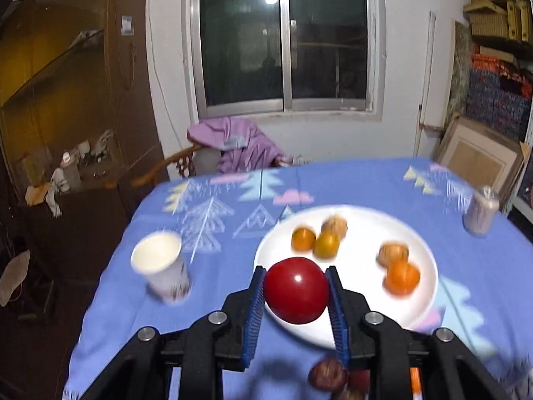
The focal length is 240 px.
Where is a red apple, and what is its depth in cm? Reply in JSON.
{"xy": [296, 290], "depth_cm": 10.2}
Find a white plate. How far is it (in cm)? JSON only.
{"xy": [360, 261], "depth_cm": 34.7}
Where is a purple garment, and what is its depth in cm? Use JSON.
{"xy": [236, 146], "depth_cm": 104.2}
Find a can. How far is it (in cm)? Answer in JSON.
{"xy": [481, 209], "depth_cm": 35.6}
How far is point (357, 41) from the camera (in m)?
1.163
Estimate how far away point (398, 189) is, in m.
0.534
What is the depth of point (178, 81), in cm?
107.1
